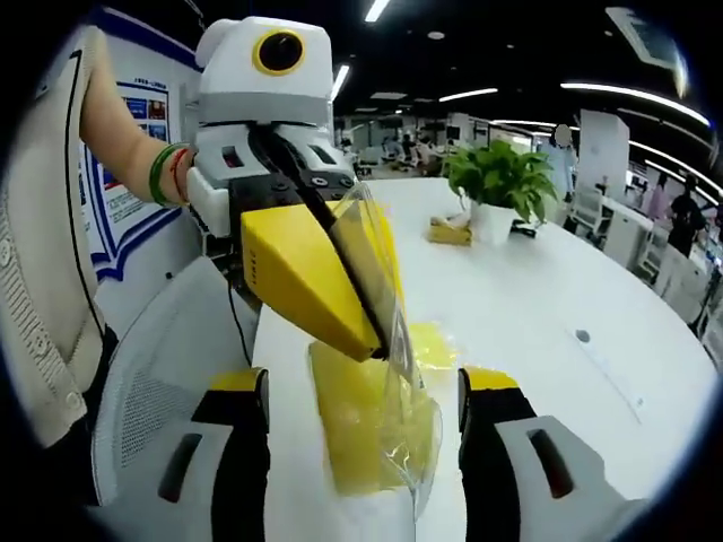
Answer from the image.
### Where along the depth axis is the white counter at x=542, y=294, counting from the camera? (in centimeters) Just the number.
43.8

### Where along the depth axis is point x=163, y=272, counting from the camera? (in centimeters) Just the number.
141.7

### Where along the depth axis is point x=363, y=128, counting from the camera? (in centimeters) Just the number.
500.1

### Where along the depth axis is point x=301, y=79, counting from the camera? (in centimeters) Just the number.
9.7

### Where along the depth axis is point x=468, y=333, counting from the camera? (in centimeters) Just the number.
37.1

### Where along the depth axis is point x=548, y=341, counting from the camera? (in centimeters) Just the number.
32.0

